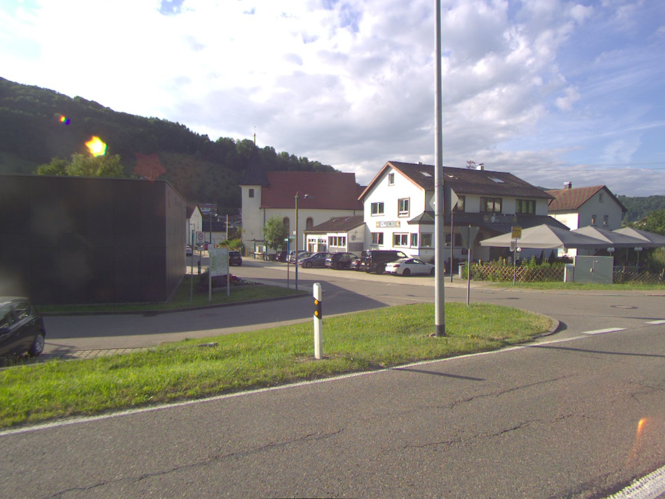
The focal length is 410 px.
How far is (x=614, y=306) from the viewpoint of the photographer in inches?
524

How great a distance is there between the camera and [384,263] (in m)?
33.5

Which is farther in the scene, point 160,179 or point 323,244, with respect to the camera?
point 323,244

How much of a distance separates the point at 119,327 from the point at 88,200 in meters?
8.41

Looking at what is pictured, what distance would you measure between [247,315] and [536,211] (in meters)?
38.0

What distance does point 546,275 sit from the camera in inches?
1018

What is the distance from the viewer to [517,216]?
40873 mm

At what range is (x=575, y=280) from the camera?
2307cm

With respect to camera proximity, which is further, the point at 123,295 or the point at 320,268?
the point at 320,268

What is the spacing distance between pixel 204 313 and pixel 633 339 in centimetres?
1289

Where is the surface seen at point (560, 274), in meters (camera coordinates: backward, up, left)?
(-25.35, -1.43, -13.66)

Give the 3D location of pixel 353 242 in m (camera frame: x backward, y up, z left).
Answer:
(-45.07, 0.71, -2.29)

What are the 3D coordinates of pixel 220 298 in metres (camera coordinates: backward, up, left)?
(-18.06, -2.10, 5.04)

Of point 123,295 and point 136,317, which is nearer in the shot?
point 136,317

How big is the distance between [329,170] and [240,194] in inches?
638

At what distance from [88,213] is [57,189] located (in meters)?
1.59

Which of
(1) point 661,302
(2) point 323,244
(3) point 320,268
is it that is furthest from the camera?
(2) point 323,244

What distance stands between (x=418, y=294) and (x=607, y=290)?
975 centimetres

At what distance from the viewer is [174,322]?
13627 mm

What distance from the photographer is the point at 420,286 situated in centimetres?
2159

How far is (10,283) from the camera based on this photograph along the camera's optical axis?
1750cm

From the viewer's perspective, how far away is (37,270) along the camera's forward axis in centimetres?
1777

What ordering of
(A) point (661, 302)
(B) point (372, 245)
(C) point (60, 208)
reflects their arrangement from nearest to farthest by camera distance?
(A) point (661, 302) → (C) point (60, 208) → (B) point (372, 245)
